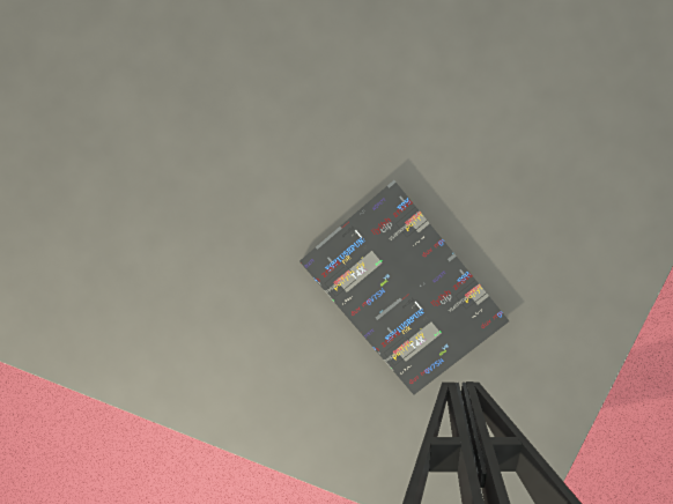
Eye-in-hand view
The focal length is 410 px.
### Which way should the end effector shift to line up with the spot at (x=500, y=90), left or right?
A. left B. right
B

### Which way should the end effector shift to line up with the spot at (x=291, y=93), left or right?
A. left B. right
A

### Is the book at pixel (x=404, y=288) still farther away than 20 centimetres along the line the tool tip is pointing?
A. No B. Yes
B

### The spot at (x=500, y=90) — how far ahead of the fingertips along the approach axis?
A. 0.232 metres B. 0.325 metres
B

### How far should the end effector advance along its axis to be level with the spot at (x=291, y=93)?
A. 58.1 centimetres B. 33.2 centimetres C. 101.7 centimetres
B

